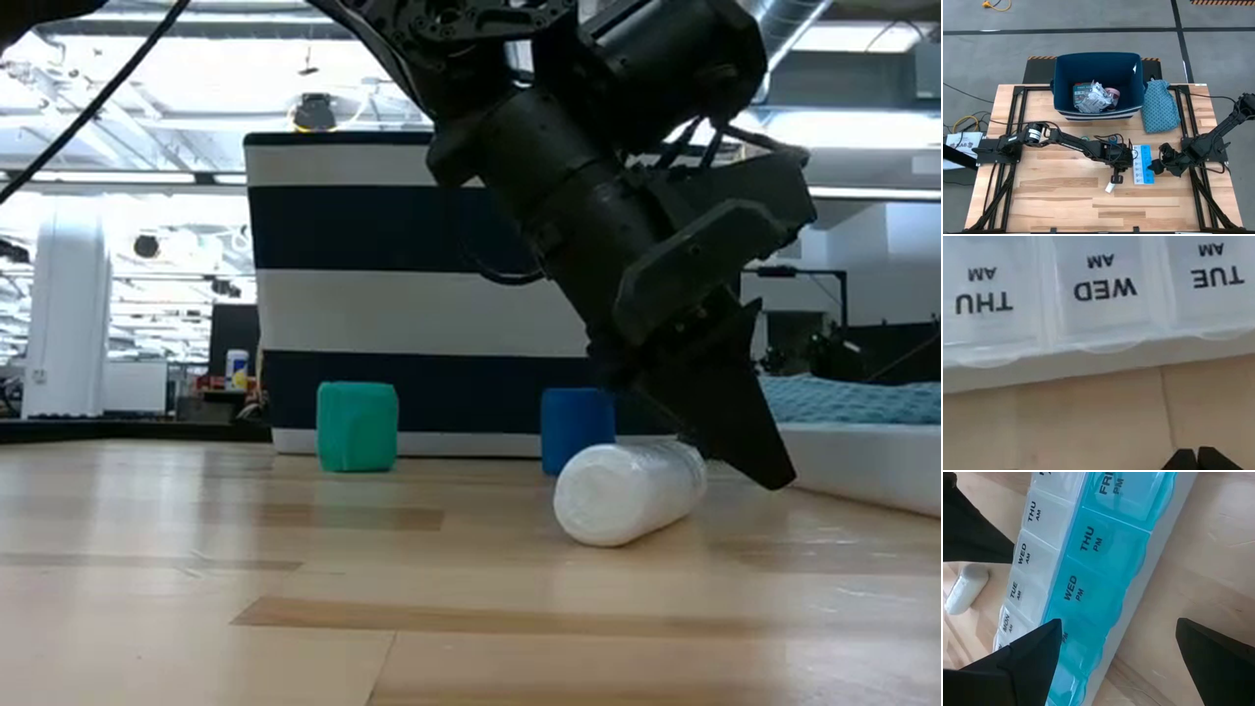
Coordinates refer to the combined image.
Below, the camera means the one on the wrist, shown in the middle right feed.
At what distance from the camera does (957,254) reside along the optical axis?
104 millimetres

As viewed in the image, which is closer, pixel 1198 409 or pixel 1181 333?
pixel 1181 333

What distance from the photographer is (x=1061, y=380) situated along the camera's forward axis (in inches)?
4.61

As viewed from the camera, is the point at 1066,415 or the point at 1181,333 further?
the point at 1066,415

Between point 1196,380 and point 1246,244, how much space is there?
40mm

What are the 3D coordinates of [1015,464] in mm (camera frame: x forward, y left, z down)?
(109, 21, 29)

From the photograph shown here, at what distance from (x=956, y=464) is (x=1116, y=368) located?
4.8 centimetres

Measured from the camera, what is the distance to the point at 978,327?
0.319 ft

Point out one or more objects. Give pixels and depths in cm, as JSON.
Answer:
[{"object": "white-and-blue weekly pill organizer", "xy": [1108, 276], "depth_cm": 9.8}]

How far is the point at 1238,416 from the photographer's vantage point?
112mm

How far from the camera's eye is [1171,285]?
0.314 ft

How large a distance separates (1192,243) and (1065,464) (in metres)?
0.064

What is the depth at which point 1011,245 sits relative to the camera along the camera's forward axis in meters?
0.103

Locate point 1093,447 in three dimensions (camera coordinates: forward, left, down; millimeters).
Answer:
(109, 1, 25)

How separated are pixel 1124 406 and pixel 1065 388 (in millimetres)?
17

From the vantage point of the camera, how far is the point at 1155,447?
0.107 meters

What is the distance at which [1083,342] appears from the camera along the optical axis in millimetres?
94
